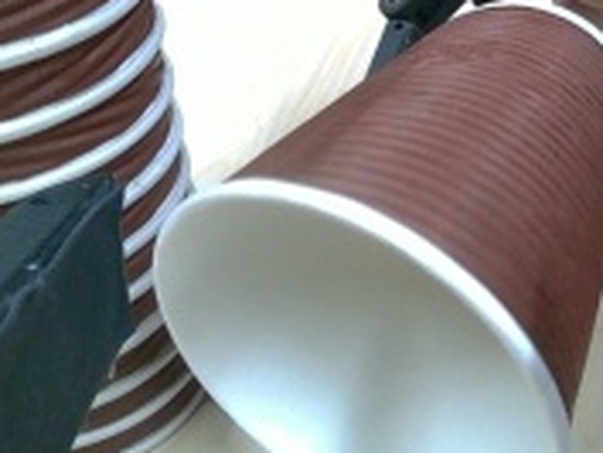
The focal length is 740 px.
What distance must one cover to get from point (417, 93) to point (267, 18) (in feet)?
1.056

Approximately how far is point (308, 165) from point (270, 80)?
0.892ft

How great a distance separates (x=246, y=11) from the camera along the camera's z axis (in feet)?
1.483

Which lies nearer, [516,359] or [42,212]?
[42,212]

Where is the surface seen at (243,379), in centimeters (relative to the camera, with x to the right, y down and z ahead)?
(-1.2, 3.1, 15.5)

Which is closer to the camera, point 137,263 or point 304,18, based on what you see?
point 137,263

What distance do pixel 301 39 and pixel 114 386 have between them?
27.0cm

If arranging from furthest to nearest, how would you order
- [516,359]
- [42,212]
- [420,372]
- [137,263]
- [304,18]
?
[304,18], [137,263], [420,372], [516,359], [42,212]

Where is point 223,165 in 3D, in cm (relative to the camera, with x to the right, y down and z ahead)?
(-3.4, -2.8, 32.7)

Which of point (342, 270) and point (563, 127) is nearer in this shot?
point (342, 270)

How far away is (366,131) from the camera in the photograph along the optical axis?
0.418 ft

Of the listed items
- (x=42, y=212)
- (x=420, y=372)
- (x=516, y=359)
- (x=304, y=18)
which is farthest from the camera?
(x=304, y=18)

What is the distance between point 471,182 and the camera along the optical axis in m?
0.119

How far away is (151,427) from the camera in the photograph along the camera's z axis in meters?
0.216

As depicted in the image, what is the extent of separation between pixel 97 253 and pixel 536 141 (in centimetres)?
8.5

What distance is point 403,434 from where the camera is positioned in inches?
5.57

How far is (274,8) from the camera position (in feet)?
1.488

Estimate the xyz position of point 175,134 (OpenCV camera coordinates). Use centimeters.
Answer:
(-3.2, -2.4, 18.9)

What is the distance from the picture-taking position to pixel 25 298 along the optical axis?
74mm

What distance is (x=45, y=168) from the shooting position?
154mm

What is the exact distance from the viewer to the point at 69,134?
15.4cm

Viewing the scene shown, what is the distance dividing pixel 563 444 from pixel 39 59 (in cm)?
11.5
